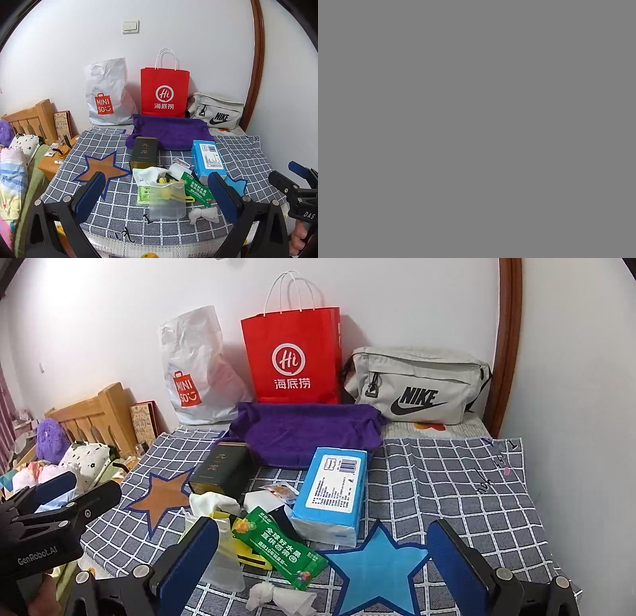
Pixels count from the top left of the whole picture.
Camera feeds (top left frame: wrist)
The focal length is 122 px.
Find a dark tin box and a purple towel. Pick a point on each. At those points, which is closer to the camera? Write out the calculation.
Dark tin box: at (144, 152), depth: about 36.6 cm
Purple towel: at (169, 132), depth: about 56.3 cm
Comparison: 36.6 < 56.3
Closer to the camera: dark tin box
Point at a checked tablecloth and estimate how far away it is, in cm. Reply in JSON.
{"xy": [248, 159], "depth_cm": 42.1}
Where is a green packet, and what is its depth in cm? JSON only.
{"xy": [197, 189], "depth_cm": 29.8}
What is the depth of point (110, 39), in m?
0.471
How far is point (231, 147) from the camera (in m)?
0.500
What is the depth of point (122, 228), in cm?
22.5
